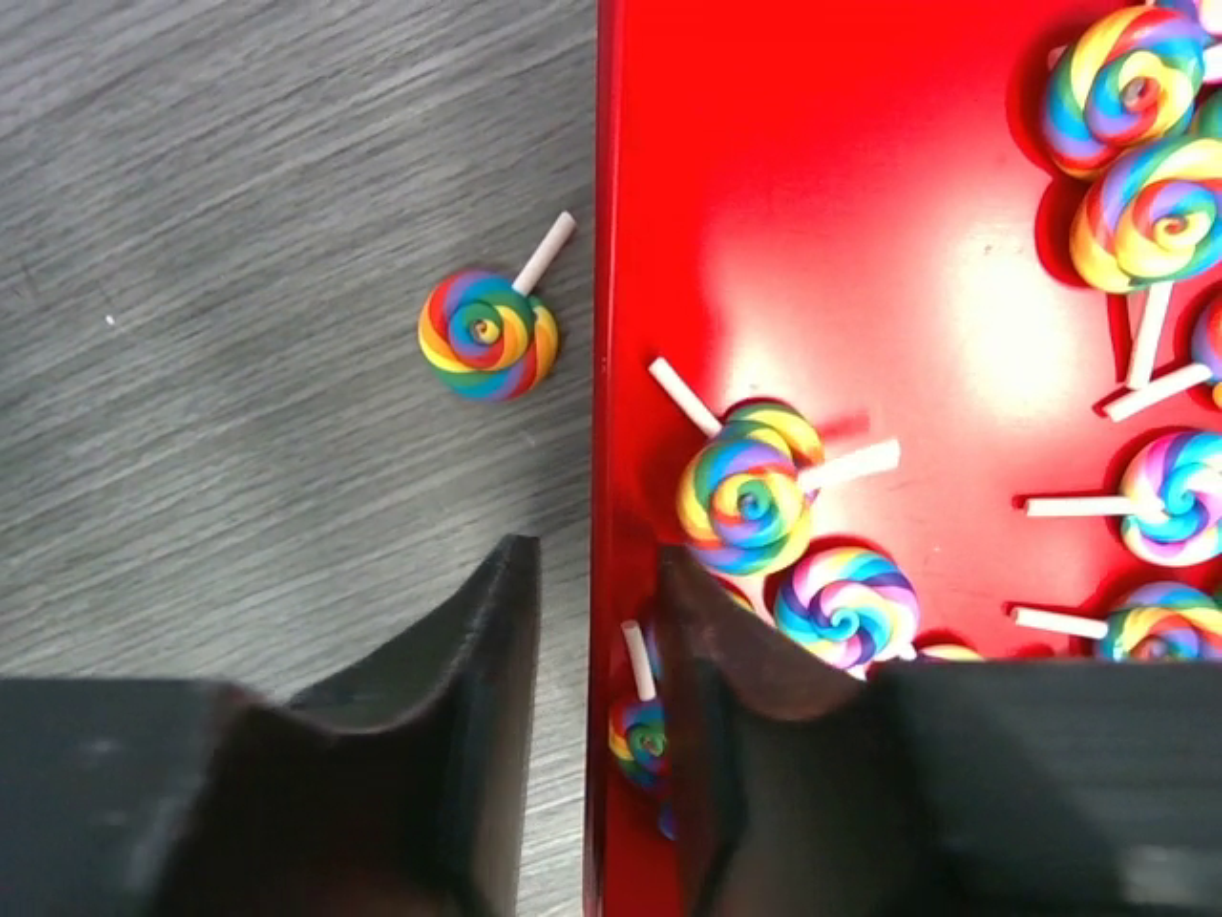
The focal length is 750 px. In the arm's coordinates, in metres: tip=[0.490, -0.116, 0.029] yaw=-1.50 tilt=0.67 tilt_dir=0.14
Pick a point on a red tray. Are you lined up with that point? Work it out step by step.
Red tray: at (833, 205)
Where the gripper would land if it went straight down: (597, 546)
Offset right in the picture ≈ 0.044 m
Offset up in the picture ≈ 0.067 m
Picture right, in the arm's axes = (cos(yaw), sin(yaw)) = (cos(-1.50), sin(-1.50)) = (0.071, -0.997)
Picture up, in the arm's axes = (-sin(yaw), cos(yaw)) = (0.997, 0.071)
Move = offset right * picture right + offset up * picture up = 0.044 * (0.071, -0.997) + 0.067 * (0.997, 0.071) = (0.070, -0.039) m
Target = tip + move = (0.490, -0.116) + (0.070, -0.039) = (0.560, -0.155) m
Distance to move = sqrt(0.070^2 + (-0.039)^2) = 0.080 m
Lined up (within 0.02 m)? 0.080 >= 0.02, so no
